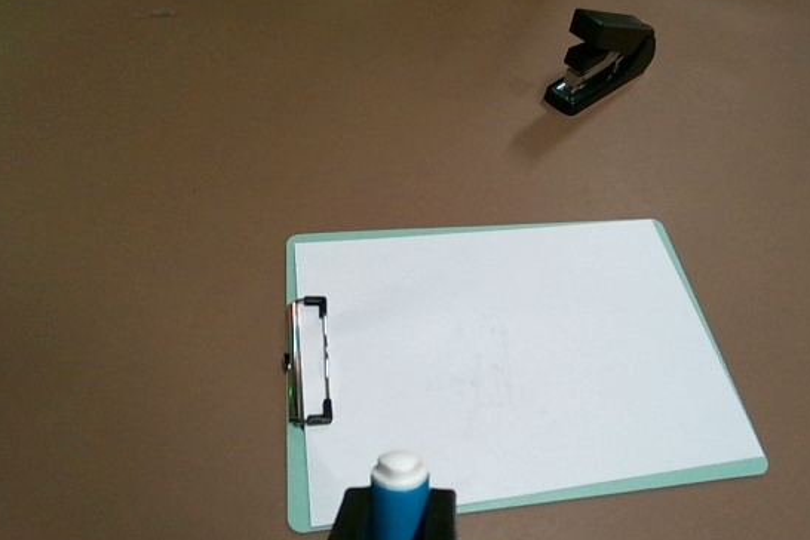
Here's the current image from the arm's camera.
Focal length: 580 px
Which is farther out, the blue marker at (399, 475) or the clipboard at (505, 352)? clipboard
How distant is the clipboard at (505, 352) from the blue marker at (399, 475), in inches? 10
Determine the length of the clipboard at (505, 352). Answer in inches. 12
